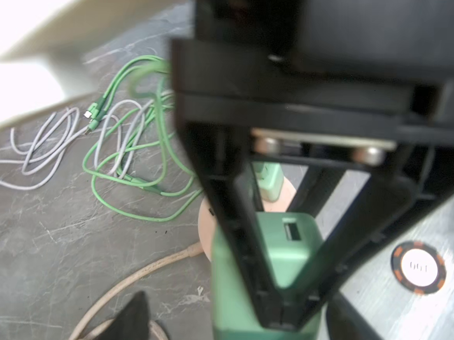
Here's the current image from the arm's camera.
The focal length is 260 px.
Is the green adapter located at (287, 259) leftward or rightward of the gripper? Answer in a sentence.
In this image, the green adapter located at (287, 259) sits on the gripper's right.
